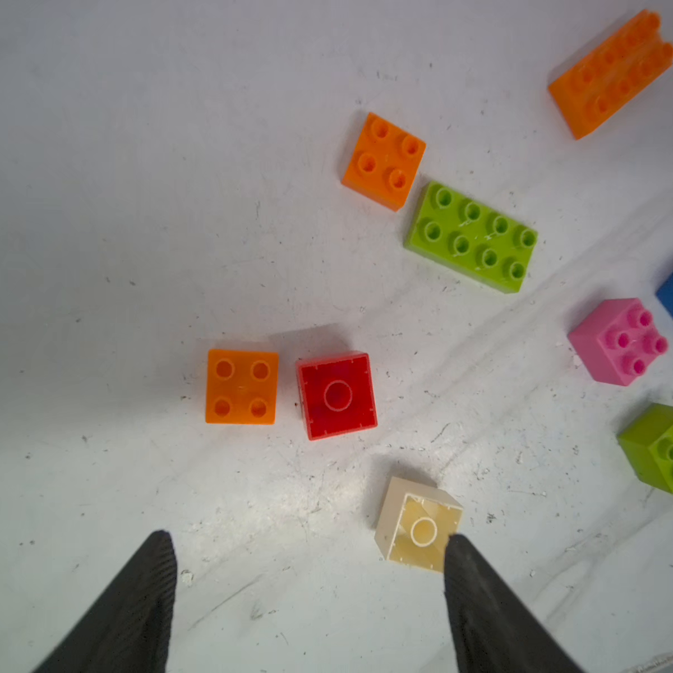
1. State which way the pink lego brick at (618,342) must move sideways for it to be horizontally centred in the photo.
left
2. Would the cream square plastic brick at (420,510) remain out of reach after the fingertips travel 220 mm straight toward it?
No.
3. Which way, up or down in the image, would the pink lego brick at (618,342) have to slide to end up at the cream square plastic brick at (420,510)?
down
